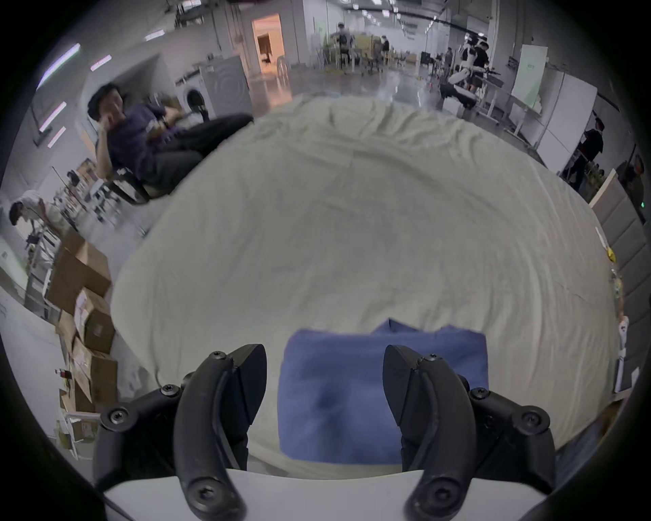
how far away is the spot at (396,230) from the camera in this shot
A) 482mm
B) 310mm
B
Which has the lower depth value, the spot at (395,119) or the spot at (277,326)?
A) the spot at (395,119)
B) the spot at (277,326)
B
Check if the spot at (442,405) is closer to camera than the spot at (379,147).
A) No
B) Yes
B
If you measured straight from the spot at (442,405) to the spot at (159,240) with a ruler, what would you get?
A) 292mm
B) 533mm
B
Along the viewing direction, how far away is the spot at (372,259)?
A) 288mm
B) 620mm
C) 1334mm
A
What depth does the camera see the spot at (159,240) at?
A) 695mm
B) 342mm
B
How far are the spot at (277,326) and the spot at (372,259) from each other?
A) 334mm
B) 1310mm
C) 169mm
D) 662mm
C
